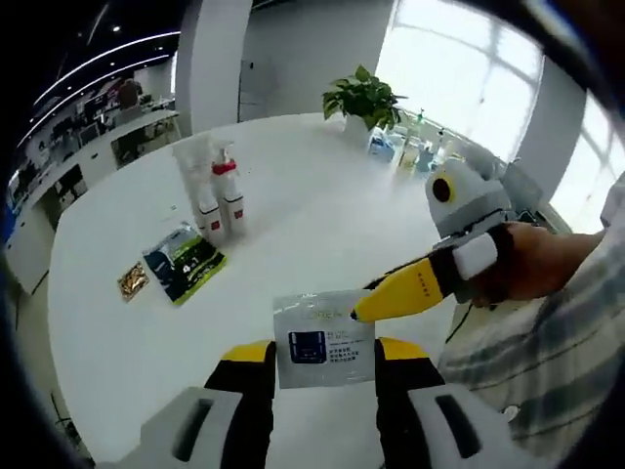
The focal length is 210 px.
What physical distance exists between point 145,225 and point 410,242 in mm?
590

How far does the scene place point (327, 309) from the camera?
116mm

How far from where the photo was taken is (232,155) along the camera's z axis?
589 mm

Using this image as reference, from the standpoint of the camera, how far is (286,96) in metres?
2.273

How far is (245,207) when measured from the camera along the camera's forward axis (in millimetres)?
414

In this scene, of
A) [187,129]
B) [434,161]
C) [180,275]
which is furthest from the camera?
[187,129]

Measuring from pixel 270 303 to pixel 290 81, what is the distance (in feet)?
9.749

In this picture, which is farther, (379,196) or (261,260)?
(379,196)

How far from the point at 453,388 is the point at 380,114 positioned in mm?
959

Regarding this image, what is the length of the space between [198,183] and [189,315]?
190 millimetres

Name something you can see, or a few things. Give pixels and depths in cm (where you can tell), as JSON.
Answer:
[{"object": "green packet", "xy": [185, 265], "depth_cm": 28.7}, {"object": "striped sleeve", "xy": [547, 362]}, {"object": "white round worktop", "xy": [292, 226], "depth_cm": 39.5}]

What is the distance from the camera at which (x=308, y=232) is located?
1.279ft

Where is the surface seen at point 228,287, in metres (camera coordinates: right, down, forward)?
(-0.140, 0.060, 0.283)

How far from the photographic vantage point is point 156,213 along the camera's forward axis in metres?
0.361

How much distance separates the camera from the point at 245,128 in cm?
83.7

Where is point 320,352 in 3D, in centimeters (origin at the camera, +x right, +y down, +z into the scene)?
(0.0, 5.8, 10.5)

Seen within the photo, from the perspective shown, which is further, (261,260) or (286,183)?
(286,183)

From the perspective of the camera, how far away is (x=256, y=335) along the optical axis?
0.796 feet
